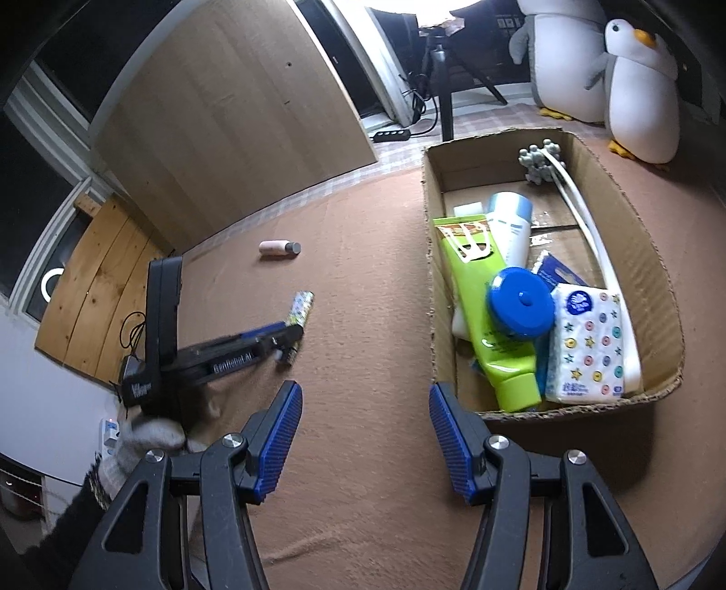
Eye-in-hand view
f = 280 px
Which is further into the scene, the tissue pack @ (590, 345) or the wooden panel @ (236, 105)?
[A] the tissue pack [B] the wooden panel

[B]

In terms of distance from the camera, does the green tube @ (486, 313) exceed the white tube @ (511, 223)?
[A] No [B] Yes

[A]

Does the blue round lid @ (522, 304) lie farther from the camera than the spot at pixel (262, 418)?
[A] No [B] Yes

[B]

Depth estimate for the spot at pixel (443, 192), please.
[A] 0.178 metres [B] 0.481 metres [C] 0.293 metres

[C]

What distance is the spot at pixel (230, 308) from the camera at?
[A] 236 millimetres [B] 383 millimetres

[B]

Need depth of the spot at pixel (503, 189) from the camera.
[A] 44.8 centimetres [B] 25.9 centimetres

[B]

